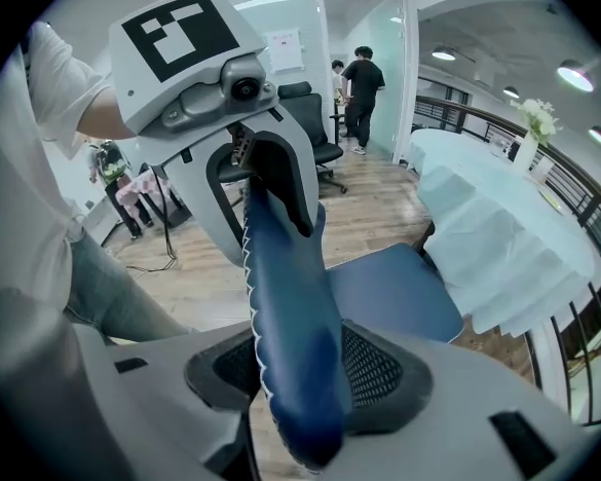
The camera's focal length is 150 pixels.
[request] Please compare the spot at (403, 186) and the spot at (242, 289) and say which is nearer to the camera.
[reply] the spot at (242, 289)
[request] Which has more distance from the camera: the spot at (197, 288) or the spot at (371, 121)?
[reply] the spot at (371, 121)
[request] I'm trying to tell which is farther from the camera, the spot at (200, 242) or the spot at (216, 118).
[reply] the spot at (200, 242)
